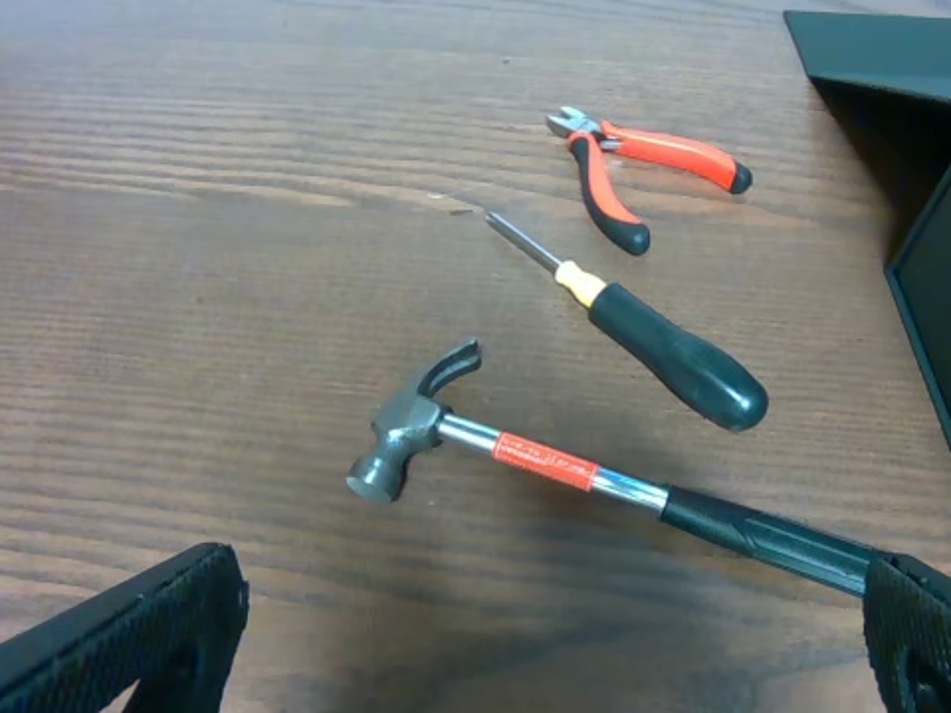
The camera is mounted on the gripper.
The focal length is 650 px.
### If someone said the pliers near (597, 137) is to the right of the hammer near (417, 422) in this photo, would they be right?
yes

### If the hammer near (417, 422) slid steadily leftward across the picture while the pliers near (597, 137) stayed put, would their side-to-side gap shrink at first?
no

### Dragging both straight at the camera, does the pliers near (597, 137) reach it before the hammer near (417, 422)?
no

